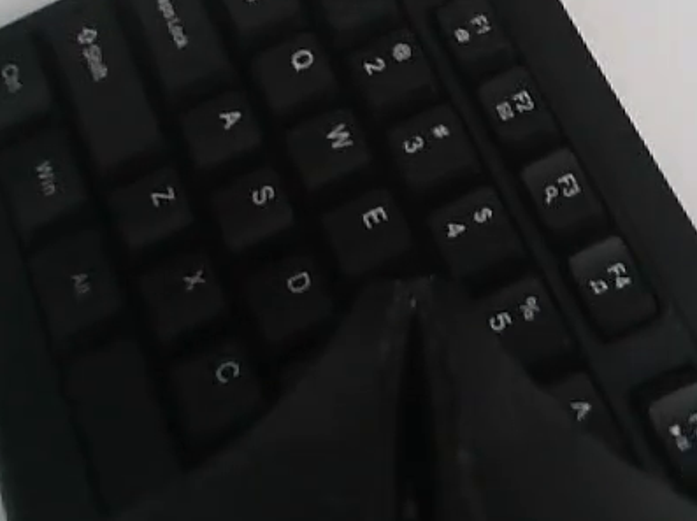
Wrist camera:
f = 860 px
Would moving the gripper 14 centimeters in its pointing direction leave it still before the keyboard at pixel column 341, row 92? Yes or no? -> no
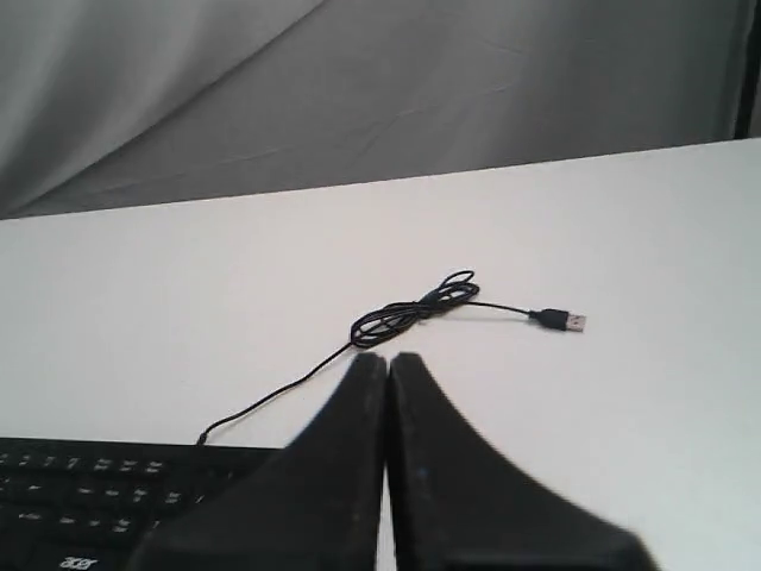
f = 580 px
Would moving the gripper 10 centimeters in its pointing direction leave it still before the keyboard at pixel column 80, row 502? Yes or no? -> yes
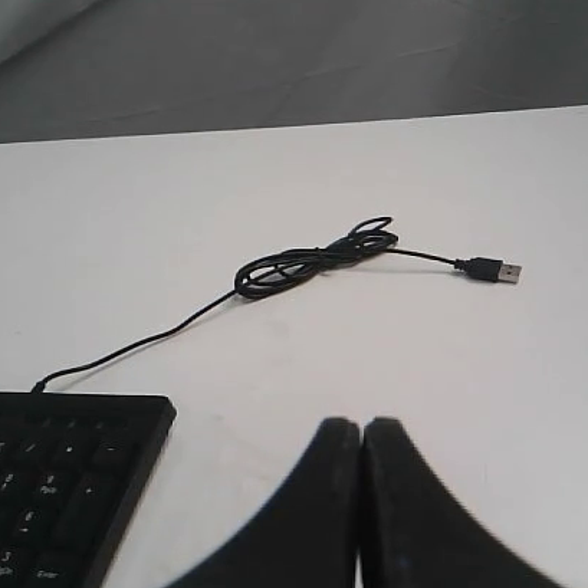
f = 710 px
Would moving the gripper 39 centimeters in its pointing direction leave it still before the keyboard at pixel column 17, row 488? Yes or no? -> no
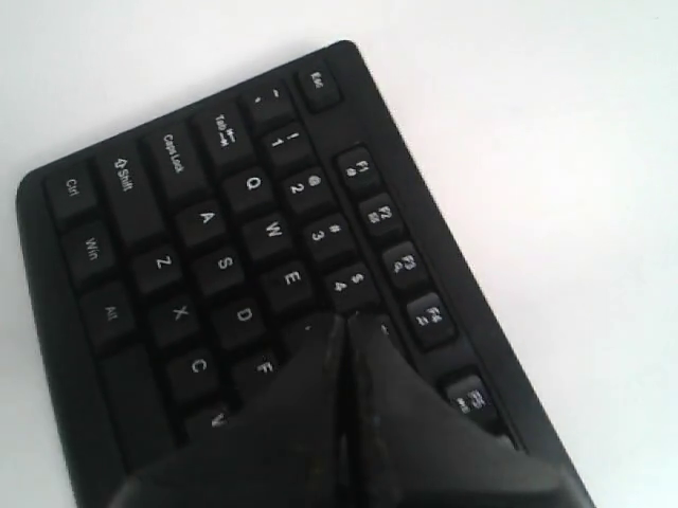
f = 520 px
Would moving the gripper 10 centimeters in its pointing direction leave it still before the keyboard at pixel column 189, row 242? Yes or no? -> no
